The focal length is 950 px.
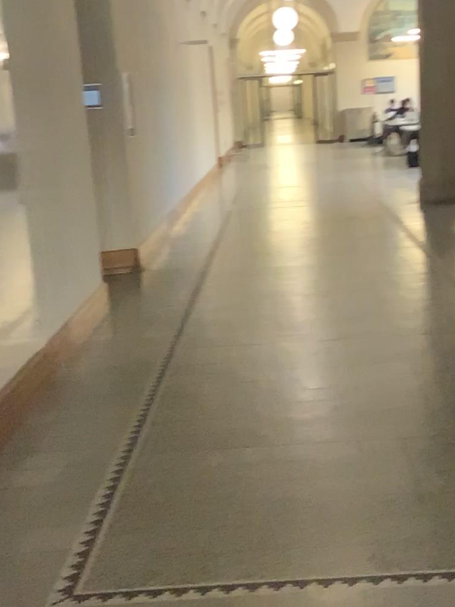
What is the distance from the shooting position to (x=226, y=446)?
4.29m

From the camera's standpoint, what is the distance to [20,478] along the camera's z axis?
4.10 meters

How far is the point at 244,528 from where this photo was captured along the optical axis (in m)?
3.50

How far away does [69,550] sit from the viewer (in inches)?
135

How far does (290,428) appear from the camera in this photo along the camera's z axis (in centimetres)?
445

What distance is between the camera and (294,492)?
3773 millimetres
